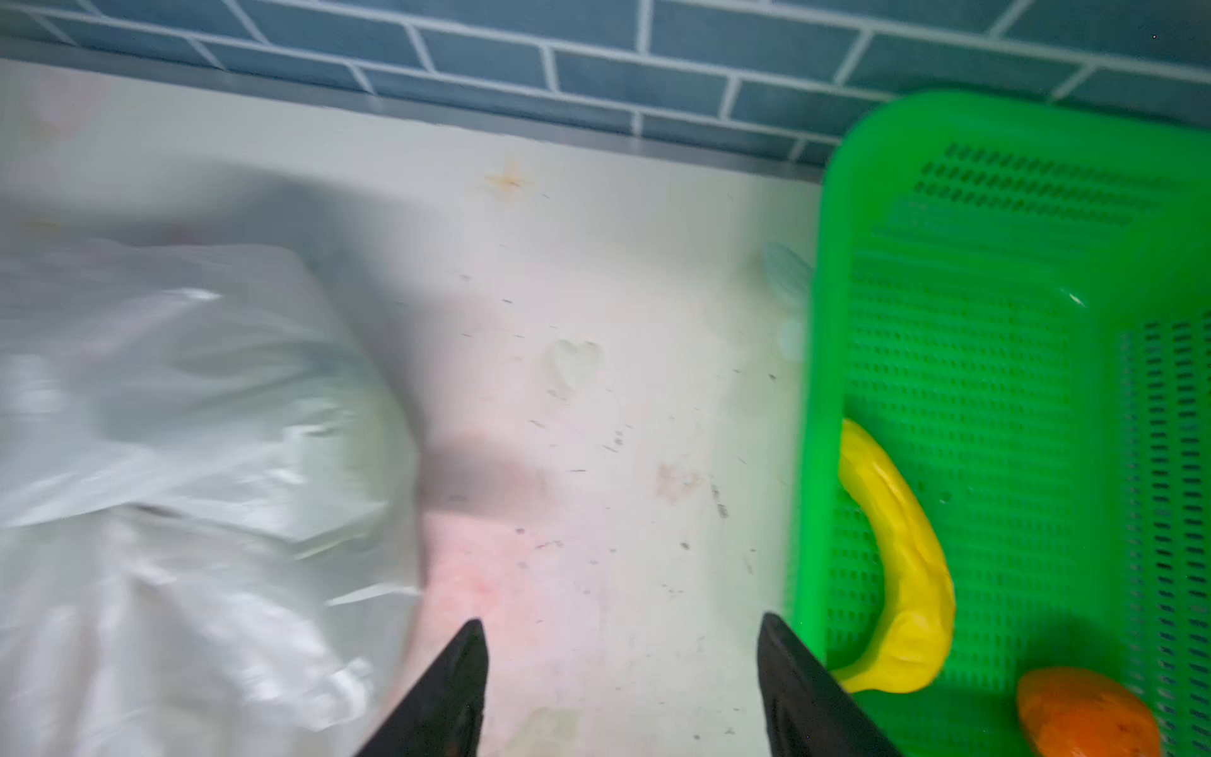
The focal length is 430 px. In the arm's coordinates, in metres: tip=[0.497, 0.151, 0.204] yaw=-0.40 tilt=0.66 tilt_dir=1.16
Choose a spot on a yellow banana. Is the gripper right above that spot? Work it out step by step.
Yellow banana: at (897, 666)
Where the gripper would land: (608, 533)
Offset right in the image ~ 0.164 m
Offset up in the image ~ -0.066 m
Image right, in the arm's axes = (cos(yaw), sin(yaw)) = (cos(-0.40), sin(-0.40)) = (0.921, -0.389)
Image up, in the arm's axes = (-sin(yaw), cos(yaw)) = (0.389, 0.921)
Move = offset right * image right + offset up * image up = 0.164 * (0.921, -0.389) + (-0.066) * (0.389, 0.921) = (0.125, -0.125) m
New position = tip + move = (0.497, 0.151) + (0.125, -0.125) = (0.622, 0.026) m
Length of the move = sqrt(0.125**2 + (-0.125)**2) = 0.177 m
Lined up (within 0.02 m)? 0.177 >= 0.02, so no
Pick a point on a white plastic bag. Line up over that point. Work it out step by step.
White plastic bag: at (212, 569)
Where the gripper would land: (608, 533)
Offset right in the image ~ -0.172 m
Offset up in the image ~ -0.002 m
Image right, in the arm's axes = (cos(yaw), sin(yaw)) = (cos(-0.40), sin(-0.40)) = (0.921, -0.389)
Image up, in the arm's axes = (-sin(yaw), cos(yaw)) = (0.389, 0.921)
Move = offset right * image right + offset up * image up = -0.172 * (0.921, -0.389) + (-0.002) * (0.389, 0.921) = (-0.159, 0.065) m
New position = tip + move = (0.497, 0.151) + (-0.159, 0.065) = (0.338, 0.216) m
Length of the move = sqrt((-0.159)**2 + 0.065**2) = 0.172 m
Lined up already (within 0.02 m)? 0.172 >= 0.02, so no
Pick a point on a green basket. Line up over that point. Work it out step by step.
Green basket: at (1011, 298)
Where the gripper would land: (608, 533)
Offset right in the image ~ 0.289 m
Offset up in the image ~ 0.151 m
Image right, in the arm's axes = (cos(yaw), sin(yaw)) = (cos(-0.40), sin(-0.40)) = (0.921, -0.389)
Image up, in the arm's axes = (-sin(yaw), cos(yaw)) = (0.389, 0.921)
Move = offset right * image right + offset up * image up = 0.289 * (0.921, -0.389) + 0.151 * (0.389, 0.921) = (0.325, 0.027) m
New position = tip + move = (0.497, 0.151) + (0.325, 0.027) = (0.822, 0.178) m
Length of the move = sqrt(0.325**2 + 0.027**2) = 0.326 m
Lined up already (within 0.02 m)? 0.326 >= 0.02, so no
